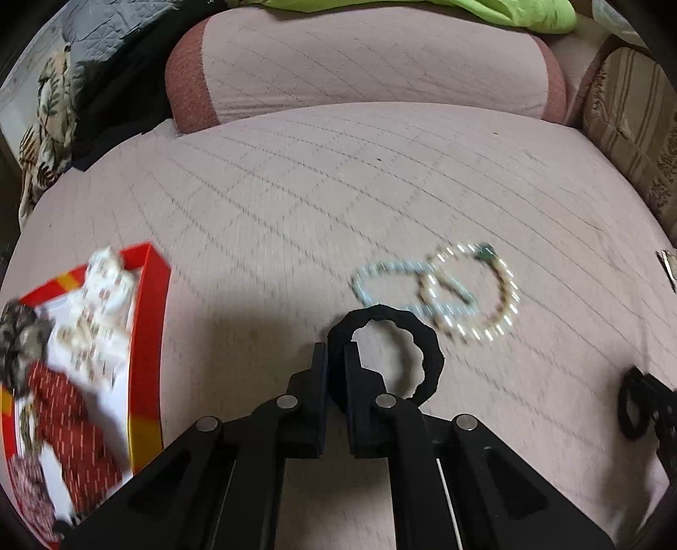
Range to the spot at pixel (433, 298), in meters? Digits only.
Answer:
0.142
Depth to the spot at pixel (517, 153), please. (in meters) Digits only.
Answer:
0.226
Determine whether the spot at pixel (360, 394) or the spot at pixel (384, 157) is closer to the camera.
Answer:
spot at pixel (360, 394)
